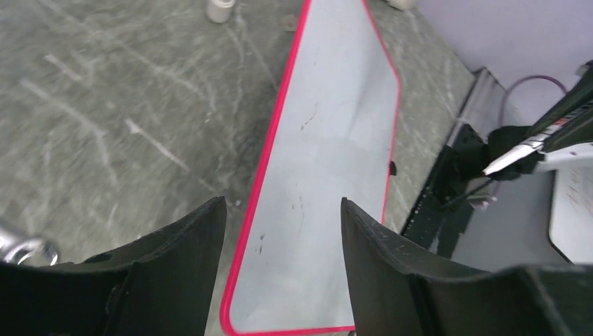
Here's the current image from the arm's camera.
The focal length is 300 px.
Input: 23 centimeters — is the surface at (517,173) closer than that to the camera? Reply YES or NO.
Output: NO.
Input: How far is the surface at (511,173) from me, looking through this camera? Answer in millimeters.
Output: Depth: 496 millimeters.
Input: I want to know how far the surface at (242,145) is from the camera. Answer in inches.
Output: About 17.1 inches from the camera.
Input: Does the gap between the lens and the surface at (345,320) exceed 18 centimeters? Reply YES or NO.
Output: YES.
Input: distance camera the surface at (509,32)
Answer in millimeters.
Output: It's roughly 651 millimeters from the lens.
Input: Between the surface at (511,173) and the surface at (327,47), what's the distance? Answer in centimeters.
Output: approx 39.1 centimeters
